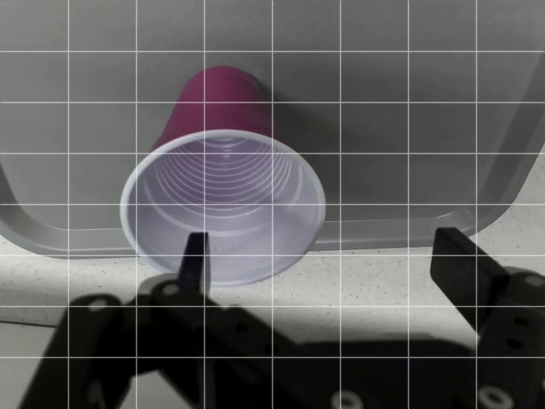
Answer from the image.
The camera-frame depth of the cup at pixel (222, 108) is 18 cm.
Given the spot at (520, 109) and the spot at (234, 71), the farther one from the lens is the spot at (520, 109).
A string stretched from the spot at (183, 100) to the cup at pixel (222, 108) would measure 5 cm.
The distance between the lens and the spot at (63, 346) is 9 cm.
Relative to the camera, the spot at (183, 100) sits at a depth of 23 cm.
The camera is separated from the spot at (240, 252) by 22 cm.
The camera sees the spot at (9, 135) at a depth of 28 cm.
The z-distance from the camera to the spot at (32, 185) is 30 cm.
